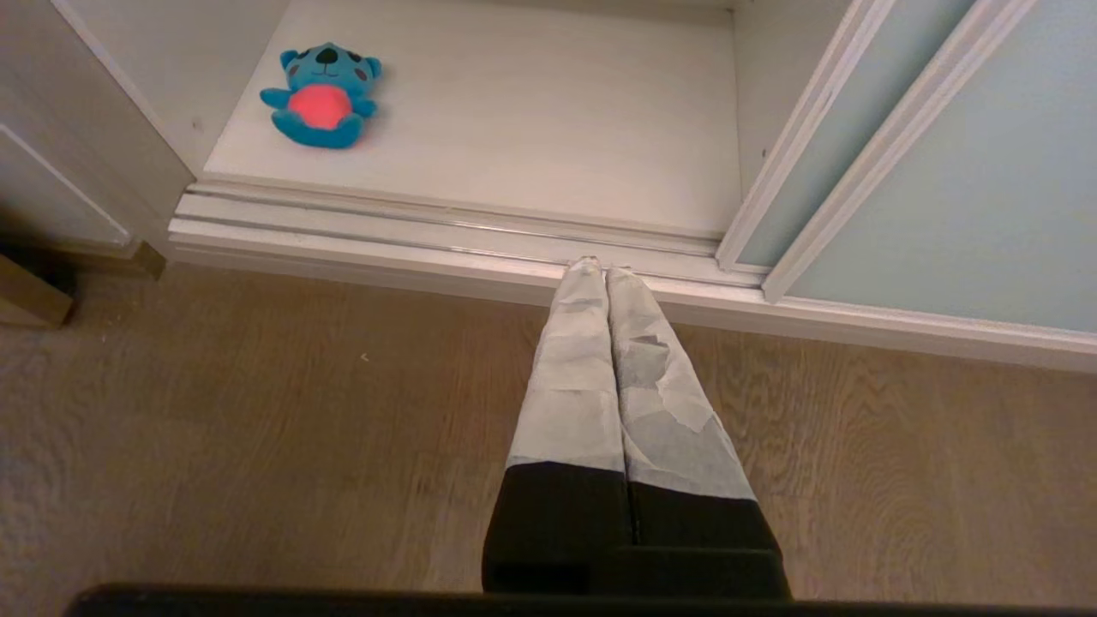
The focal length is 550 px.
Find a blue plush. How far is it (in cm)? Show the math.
Position in the image: (325, 97)
Edges: (303, 143), (338, 46)
Span in pixels = √((338 - 303)² + (143 - 46)²) = 103 px
Physical span ≈ 14.4 cm
Depth = focal length × physical span / span in pixels = 550 × 14.4 / 103 = 76.9 cm
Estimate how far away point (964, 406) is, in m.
0.73
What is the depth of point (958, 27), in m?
0.38
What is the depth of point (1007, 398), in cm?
73.9
